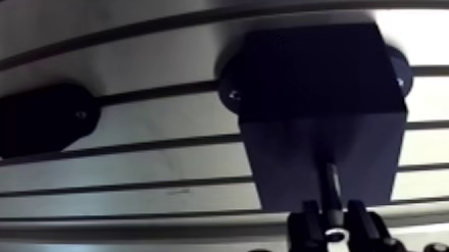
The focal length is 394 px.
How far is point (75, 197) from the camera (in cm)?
35.2
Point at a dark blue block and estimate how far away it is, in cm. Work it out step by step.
Location: (317, 95)
Opposite edges: (239, 124), (406, 109)
Apparent size = √((406 − 239)² + (124 − 109)²) = 168 px
Physical size ≈ 7.3 cm
Depth = focal length × physical size ÷ apparent size = 394 × 7.3 ÷ 168 = 17.1 cm
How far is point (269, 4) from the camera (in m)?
0.201
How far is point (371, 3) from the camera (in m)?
0.194
